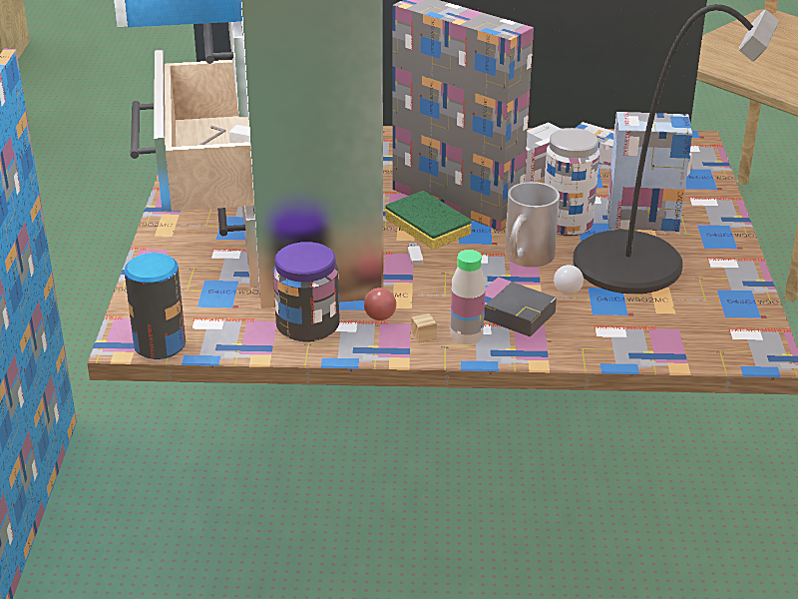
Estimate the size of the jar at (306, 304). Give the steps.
True size ≈ 12.6 cm
Edge pixels: (306, 242), (306, 340)
Apparent size = 340 − 242 = 98 px
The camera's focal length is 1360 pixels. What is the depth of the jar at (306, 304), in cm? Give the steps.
Distance from the camera = focal length × true size ÷ apparent size = 1360 × 12.6 ÷ 98 = 174.9 cm
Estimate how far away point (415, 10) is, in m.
1.904
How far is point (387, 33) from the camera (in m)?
2.473
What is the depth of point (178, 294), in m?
1.686
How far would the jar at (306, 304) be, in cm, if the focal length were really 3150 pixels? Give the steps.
Distance from the camera = focal length × true size ÷ apparent size = 3150 × 12.6 ÷ 98 = 405.0 cm
